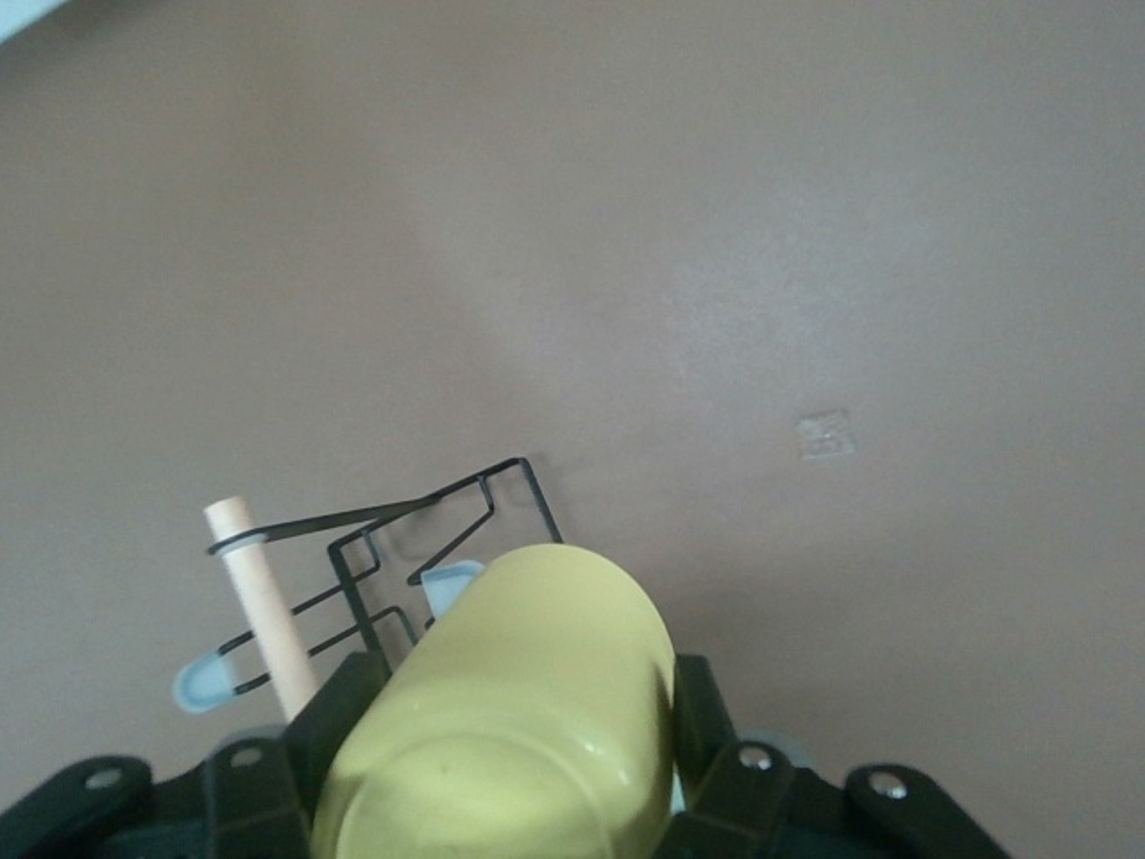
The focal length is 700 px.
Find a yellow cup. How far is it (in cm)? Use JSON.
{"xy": [514, 741], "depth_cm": 11.2}
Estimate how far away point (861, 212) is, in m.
0.365
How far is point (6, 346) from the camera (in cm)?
47.1
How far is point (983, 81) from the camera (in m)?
0.354
